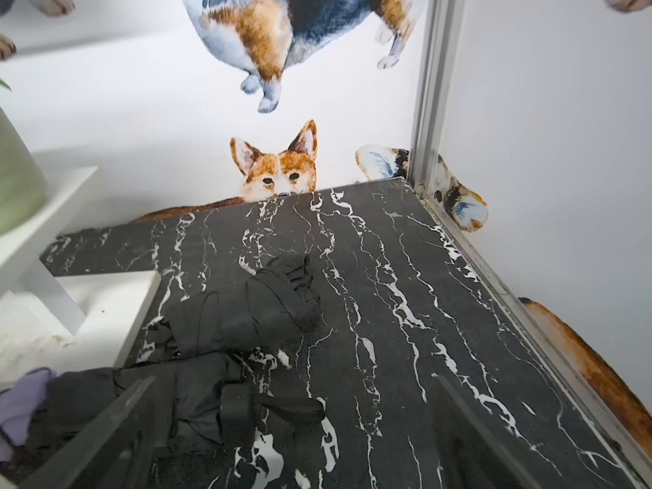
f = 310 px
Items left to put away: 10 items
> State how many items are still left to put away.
There are 10 items left to put away.
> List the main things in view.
Folded black fabric bundles, white stand, green pot, marbled surface, corgi-print wall
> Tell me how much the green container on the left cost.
Can't tell its price from the photo.
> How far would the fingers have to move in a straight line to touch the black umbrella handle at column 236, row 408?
16.7cm
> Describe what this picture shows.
Two folded black fabric bundles, which look like compact umbrellas, lie on a black marbled surface beside a white stand, with corgi pictures on the white walls behind.
